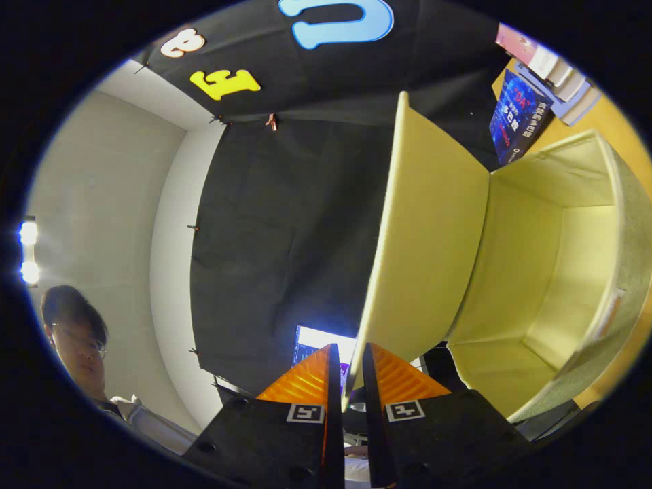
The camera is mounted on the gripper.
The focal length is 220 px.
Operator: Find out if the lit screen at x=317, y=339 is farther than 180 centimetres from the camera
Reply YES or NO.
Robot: NO
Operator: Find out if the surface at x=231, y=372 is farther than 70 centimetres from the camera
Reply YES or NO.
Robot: YES
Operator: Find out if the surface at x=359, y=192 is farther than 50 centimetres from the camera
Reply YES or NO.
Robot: YES
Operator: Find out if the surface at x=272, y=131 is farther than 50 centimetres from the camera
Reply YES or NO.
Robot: YES
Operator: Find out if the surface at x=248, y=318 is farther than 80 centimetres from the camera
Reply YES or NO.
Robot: YES
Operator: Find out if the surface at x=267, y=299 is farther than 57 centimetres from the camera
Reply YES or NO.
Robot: YES
